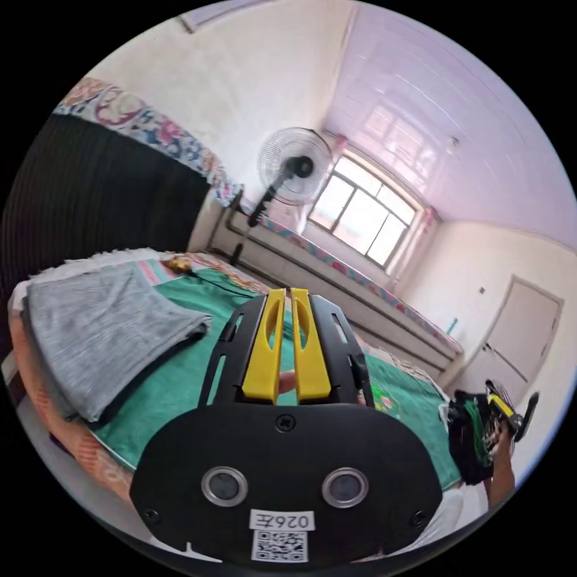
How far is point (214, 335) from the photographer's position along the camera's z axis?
0.500 m
